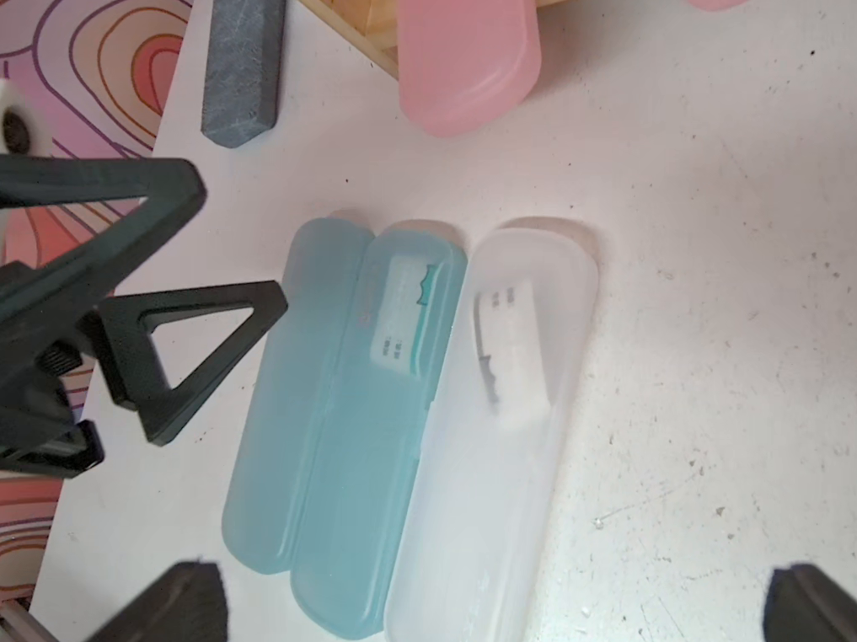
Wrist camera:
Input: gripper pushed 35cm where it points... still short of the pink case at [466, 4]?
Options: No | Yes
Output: No
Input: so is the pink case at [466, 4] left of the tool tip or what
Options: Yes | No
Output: Yes
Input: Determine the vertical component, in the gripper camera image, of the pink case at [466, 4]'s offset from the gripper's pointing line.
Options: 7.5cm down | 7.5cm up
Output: 7.5cm up
